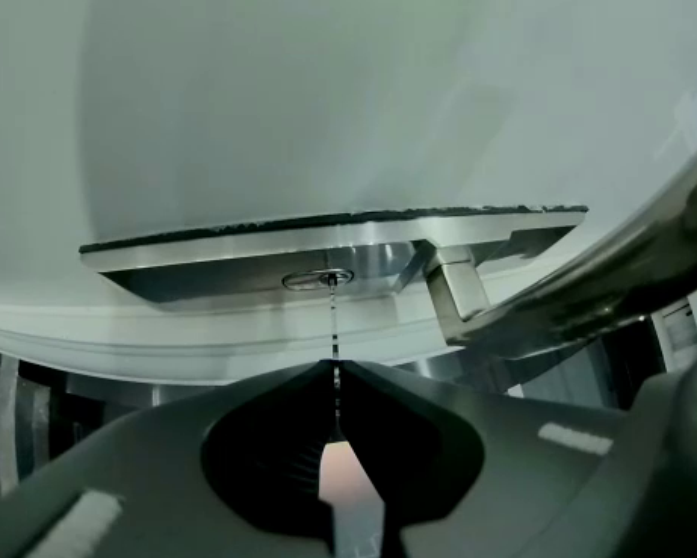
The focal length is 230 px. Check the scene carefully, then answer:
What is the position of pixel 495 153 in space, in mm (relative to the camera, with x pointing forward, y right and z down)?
(74, 59, -48)

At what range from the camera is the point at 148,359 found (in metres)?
0.156

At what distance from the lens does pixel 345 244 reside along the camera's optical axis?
94mm

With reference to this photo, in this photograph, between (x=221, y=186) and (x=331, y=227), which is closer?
(x=221, y=186)

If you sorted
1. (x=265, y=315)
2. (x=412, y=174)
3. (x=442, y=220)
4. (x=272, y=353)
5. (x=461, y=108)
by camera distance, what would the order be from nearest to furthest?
(x=461, y=108)
(x=412, y=174)
(x=442, y=220)
(x=265, y=315)
(x=272, y=353)

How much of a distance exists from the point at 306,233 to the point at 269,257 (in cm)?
1.8

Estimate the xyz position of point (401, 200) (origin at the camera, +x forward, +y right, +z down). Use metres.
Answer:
(0.091, 0.022, -0.033)

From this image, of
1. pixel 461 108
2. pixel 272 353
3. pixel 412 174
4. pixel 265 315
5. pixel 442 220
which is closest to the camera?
pixel 461 108

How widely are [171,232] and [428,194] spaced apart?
0.362ft

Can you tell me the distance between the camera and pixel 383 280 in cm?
13.9

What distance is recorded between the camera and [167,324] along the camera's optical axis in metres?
0.140

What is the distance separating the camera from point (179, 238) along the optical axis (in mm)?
81

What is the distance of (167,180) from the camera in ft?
0.188

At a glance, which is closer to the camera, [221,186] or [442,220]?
[221,186]

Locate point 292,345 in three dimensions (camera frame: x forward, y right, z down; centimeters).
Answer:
(16.7, -4.1, 5.1)

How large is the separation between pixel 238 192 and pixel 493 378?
0.740 metres

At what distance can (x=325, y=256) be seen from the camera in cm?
9.9

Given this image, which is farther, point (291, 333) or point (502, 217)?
point (291, 333)

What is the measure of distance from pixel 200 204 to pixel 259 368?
0.161 metres

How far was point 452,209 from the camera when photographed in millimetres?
101

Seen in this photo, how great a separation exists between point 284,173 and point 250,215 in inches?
0.96

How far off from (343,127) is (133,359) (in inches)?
9.72

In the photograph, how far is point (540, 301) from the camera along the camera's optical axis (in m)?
0.073
